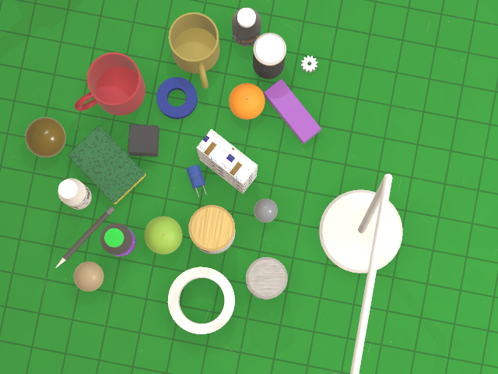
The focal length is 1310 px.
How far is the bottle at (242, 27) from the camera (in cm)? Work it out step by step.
Real span ≈ 4.6 cm
Edge pixels: (232, 27), (260, 27)
Apparent span = 260 − 232 = 28 px
Distance from the camera = focal length × real span ÷ apparent span = 1310 × 4.6 ÷ 28 = 215.2 cm
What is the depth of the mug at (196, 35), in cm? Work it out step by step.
Real span ≈ 10.2 cm
Edge pixels: (184, 70), (204, 15)
Apparent span = √((204 − 184)² + (70 − 15)²) = 59 px
Distance from the camera = focal length × real span ÷ apparent span = 1310 × 10.2 ÷ 59 = 226.5 cm
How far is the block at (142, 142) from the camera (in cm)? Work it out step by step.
Real span ≈ 5.0 cm
Edge pixels: (142, 155), (144, 124)
Apparent span = √((144 − 142)² + (155 − 124)²) = 31 px
Distance from the camera = focal length × real span ÷ apparent span = 1310 × 5.0 ÷ 31 = 211.3 cm
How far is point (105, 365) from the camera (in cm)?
217.8
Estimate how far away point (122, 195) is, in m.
2.19
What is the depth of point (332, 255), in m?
2.18
